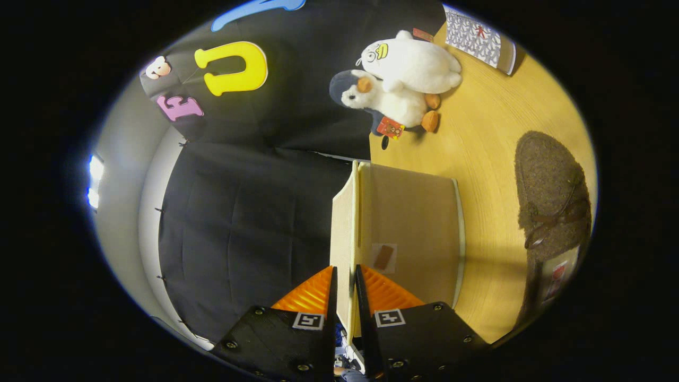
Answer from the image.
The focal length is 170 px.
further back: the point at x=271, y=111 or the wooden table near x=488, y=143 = the point at x=271, y=111
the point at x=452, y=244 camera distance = 8.1 in
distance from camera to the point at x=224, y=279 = 28.6 in
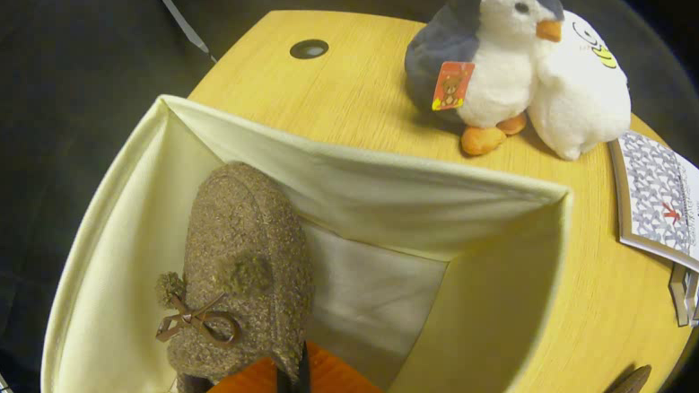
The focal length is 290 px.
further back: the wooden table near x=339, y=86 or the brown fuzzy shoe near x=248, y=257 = the wooden table
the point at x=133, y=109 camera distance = 22.1 in
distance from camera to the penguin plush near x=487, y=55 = 7.7 in
